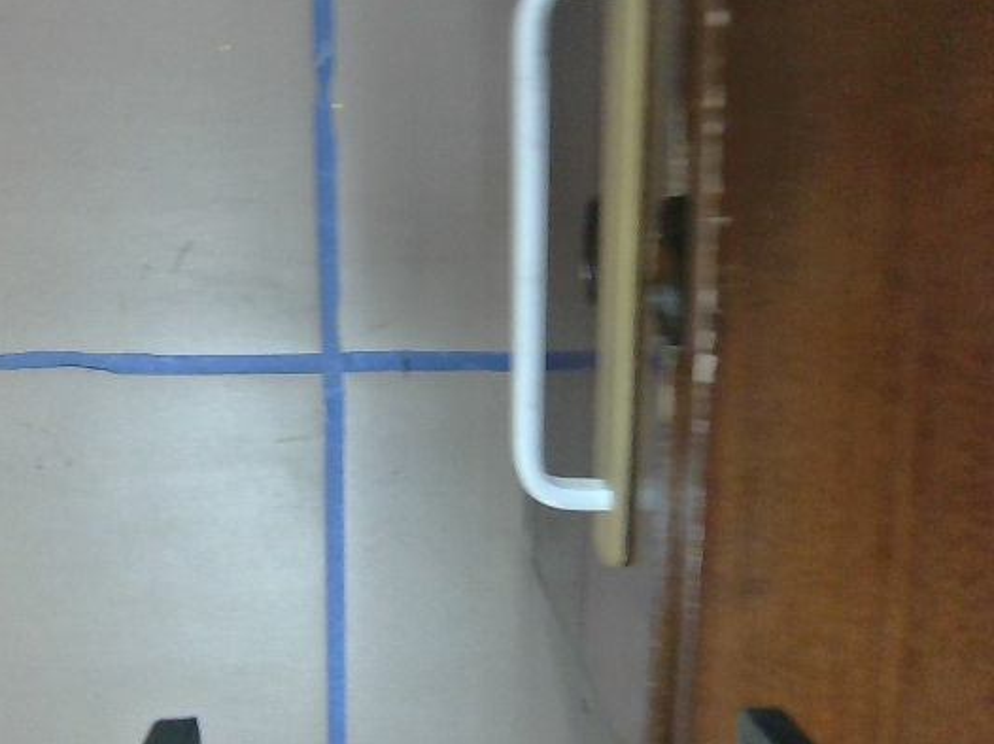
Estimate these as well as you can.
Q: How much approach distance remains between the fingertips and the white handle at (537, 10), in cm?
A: Estimated 14.6 centimetres.
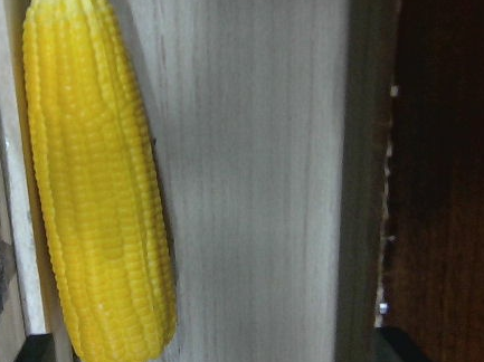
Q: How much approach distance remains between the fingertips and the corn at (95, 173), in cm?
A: Estimated 1.9 centimetres.
